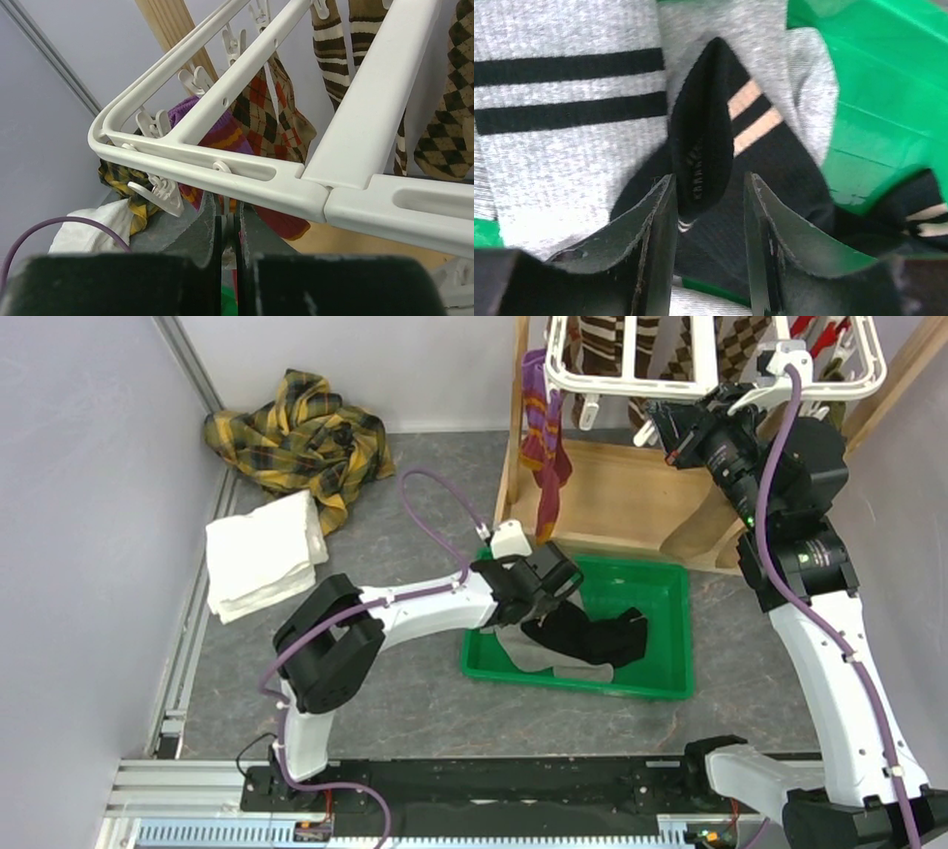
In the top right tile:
the black sock seen at (x=705, y=117) range from camera	16.2 cm
finger-to-green bin seen at (x=883, y=98) gap	13.7 cm
